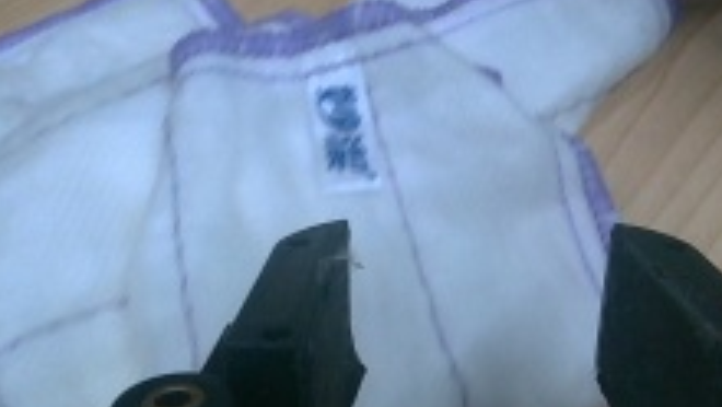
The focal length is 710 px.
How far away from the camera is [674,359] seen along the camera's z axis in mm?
77

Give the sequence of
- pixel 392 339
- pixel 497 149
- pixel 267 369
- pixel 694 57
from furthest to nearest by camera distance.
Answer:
pixel 694 57
pixel 497 149
pixel 392 339
pixel 267 369

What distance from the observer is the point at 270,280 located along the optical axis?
88 millimetres

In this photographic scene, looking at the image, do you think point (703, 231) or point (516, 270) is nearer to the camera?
point (516, 270)

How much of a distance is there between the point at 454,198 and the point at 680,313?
7.1 centimetres

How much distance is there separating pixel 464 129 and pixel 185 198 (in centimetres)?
5.8

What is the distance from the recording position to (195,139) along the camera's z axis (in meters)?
0.142

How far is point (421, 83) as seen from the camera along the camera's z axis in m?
0.153

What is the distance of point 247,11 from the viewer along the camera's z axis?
0.224 m

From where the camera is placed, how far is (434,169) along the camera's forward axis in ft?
0.479

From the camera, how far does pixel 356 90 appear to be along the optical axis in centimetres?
15.2

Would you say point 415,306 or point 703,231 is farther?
point 703,231

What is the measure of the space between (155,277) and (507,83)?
9.7 cm

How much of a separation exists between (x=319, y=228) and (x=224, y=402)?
37 mm

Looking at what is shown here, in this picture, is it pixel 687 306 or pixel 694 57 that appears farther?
pixel 694 57

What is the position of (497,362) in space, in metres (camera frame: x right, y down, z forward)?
(0.025, 0.030, 0.129)

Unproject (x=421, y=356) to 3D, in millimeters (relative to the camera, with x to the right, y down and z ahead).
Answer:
(11, 28, 127)

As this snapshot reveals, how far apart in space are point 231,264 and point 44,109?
0.240ft

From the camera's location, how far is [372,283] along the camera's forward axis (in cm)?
13.4

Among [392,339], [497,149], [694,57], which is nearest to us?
[392,339]

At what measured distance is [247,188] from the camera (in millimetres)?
141

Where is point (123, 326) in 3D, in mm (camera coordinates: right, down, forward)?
(-44, 23, 135)

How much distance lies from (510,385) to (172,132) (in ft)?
0.268
